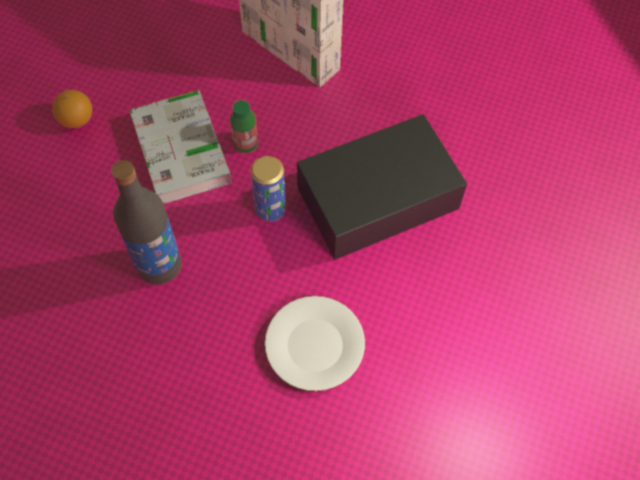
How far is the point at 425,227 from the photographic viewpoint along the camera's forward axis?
4.685 feet

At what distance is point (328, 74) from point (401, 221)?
355mm

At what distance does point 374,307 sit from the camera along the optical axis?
135.9 cm

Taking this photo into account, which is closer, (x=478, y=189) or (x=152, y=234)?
(x=152, y=234)

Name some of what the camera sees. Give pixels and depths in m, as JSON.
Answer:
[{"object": "box", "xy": [380, 185], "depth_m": 1.364}]

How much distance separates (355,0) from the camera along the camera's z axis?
166.5 cm

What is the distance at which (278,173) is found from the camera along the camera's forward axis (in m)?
1.32

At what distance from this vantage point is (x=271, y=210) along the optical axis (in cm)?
139.1

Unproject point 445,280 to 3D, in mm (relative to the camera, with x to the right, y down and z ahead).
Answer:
(211, 68, 1382)

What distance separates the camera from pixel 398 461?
1.24m

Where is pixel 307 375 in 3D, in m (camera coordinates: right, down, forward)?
(-0.020, 0.213, 1.295)

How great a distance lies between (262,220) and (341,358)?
287 mm

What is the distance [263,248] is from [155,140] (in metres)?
0.28

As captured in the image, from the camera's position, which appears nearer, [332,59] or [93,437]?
[93,437]

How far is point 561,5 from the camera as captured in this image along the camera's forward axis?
166.4 cm

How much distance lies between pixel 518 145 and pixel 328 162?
37.4 cm

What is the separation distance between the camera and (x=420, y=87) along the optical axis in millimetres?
1566

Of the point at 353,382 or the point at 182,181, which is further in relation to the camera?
the point at 182,181
